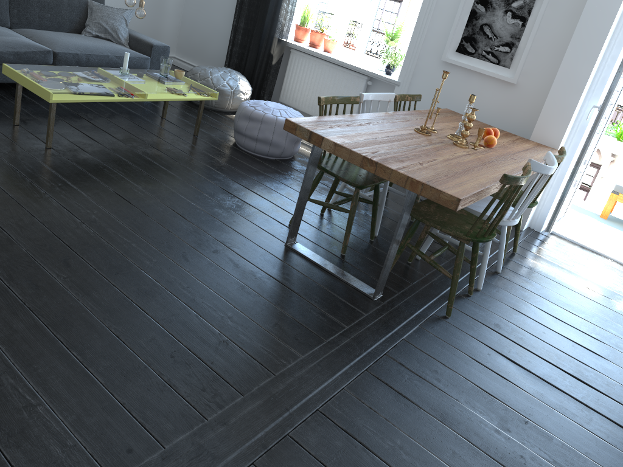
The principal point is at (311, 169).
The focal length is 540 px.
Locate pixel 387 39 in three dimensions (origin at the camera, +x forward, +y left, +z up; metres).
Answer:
(5.34, -0.76, 1.30)

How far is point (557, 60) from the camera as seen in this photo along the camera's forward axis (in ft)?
13.9

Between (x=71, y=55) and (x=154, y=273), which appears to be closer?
(x=154, y=273)

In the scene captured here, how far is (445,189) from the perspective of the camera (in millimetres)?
2384

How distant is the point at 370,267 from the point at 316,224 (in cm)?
52

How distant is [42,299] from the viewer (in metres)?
2.10

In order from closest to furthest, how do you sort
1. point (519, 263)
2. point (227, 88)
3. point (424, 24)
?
point (519, 263) < point (424, 24) < point (227, 88)

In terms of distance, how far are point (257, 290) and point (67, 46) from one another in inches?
123

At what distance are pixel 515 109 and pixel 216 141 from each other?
2500mm

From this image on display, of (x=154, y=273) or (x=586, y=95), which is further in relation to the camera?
(x=586, y=95)

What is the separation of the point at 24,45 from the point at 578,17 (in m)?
4.32

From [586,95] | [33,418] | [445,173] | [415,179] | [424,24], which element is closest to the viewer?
[33,418]

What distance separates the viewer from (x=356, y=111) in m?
5.38

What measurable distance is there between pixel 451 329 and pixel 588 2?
8.82 ft

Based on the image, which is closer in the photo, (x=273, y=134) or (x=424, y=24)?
(x=273, y=134)

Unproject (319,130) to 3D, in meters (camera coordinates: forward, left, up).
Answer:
(2.78, -0.04, 0.20)

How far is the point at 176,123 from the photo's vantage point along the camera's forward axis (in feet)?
15.1

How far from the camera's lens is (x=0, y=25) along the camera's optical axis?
4.65 meters

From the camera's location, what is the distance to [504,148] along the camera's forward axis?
11.9 ft

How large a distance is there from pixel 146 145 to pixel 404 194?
1913 millimetres

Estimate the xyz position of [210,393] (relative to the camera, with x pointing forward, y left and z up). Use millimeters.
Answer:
(1875, 354, -782)

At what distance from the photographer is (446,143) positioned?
10.9 ft

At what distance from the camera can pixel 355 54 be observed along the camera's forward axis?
5.84m
